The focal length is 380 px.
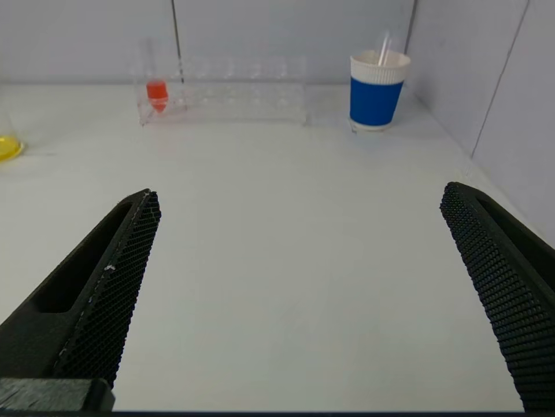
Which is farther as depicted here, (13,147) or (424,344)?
(13,147)

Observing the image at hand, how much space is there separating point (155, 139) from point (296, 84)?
27.6 centimetres

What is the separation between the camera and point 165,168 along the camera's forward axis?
1.424 ft

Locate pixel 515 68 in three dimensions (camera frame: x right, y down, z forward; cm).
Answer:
(24.3, -14.3, 38.8)

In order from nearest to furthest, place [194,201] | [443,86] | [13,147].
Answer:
1. [194,201]
2. [13,147]
3. [443,86]

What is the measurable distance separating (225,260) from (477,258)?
0.23m

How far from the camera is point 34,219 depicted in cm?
35.4

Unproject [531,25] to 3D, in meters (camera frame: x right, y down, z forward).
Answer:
(0.244, -0.176, 0.367)

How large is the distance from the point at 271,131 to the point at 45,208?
286 millimetres

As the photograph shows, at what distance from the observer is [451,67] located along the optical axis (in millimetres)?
514

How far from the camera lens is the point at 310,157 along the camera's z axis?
0.46 m

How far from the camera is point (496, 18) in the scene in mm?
418

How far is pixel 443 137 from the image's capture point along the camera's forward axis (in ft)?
1.68

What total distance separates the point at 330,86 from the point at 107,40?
393 millimetres

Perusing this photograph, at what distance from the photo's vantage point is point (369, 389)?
0.23m

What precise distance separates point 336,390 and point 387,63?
0.43 metres

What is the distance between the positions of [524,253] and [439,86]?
525mm

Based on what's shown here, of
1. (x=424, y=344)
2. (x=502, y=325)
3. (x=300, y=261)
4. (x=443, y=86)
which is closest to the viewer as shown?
(x=502, y=325)

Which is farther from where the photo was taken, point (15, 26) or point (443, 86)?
point (15, 26)

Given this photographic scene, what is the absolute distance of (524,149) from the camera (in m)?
0.38

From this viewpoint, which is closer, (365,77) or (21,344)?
(21,344)

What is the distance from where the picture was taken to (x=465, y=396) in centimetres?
22.4

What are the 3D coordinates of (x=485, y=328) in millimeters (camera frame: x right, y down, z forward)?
(146, 84, 264)
